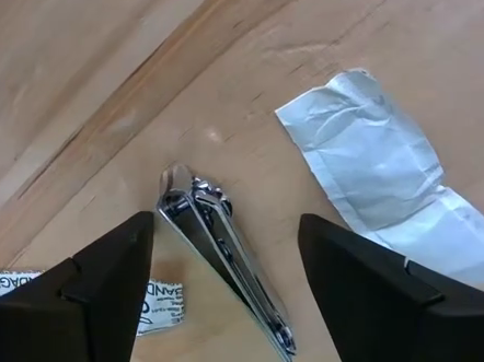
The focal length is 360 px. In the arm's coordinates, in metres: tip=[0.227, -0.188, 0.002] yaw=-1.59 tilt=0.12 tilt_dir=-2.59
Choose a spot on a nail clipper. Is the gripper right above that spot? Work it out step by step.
Nail clipper: at (222, 258)
Where the gripper would land: (224, 229)
Offset right in the image: about -0.001 m
Offset up in the image: about -0.004 m
Image right, in the arm's axes = (cos(yaw), sin(yaw)) = (cos(-1.59), sin(-1.59)) = (-0.019, -1.000)
Image up, in the arm's axes = (-sin(yaw), cos(yaw)) = (1.000, -0.019)
Move = offset right * image right + offset up * image up = -0.001 * (-0.019, -1.000) + (-0.004) * (1.000, -0.019) = (-0.004, 0.001) m
New position = tip + move = (0.227, -0.188) + (-0.004, 0.001) = (0.223, -0.187) m
Length of the move = sqrt((-0.004)^2 + 0.001^2) = 0.004 m
Lined up (within 0.02 m)? 0.004 < 0.02, so yes
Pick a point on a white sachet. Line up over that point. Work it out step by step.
White sachet: at (387, 183)
Where the gripper would land: (224, 229)
Offset right in the image: about 0.043 m
Offset up in the image: about 0.020 m
Image right, in the arm's axes = (cos(yaw), sin(yaw)) = (cos(-1.59), sin(-1.59)) = (-0.019, -1.000)
Image up, in the arm's axes = (-sin(yaw), cos(yaw)) = (1.000, -0.019)
Move = offset right * image right + offset up * image up = 0.043 * (-0.019, -1.000) + 0.020 * (1.000, -0.019) = (0.019, -0.043) m
New position = tip + move = (0.227, -0.188) + (0.019, -0.043) = (0.246, -0.231) m
Length of the move = sqrt(0.019^2 + (-0.043)^2) = 0.047 m
Lined up before moving (within 0.02 m)? 0.047 >= 0.02, so no
